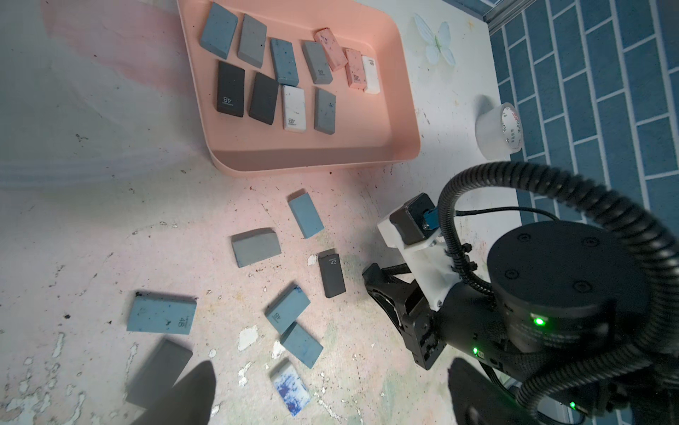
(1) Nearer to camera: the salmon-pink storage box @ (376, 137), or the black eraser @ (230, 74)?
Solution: the black eraser
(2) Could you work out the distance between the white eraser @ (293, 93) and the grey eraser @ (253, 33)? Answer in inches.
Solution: around 2.8 inches
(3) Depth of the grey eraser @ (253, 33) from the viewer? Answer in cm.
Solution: around 25.7 centimeters
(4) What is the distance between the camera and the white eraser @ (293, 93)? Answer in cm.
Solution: around 26.9 centimeters
